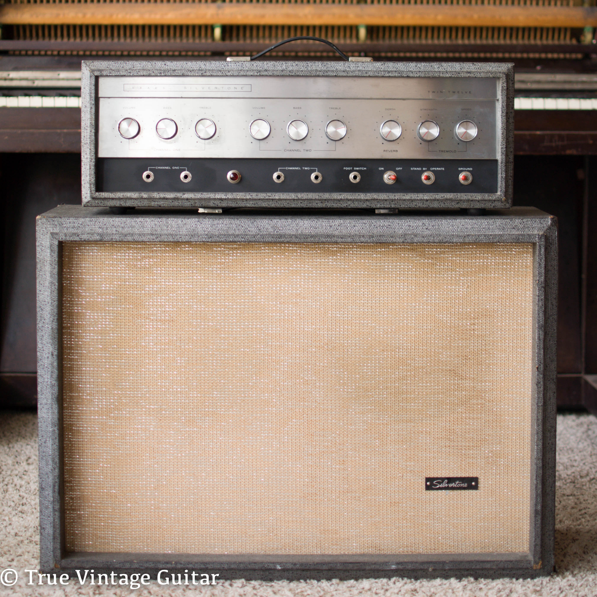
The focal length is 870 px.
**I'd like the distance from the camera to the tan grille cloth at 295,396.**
The tan grille cloth at 295,396 sits about 127 centimeters away.

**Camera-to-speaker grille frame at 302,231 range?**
124 centimeters or so.

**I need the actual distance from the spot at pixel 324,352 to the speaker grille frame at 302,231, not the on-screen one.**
18 centimeters or so.

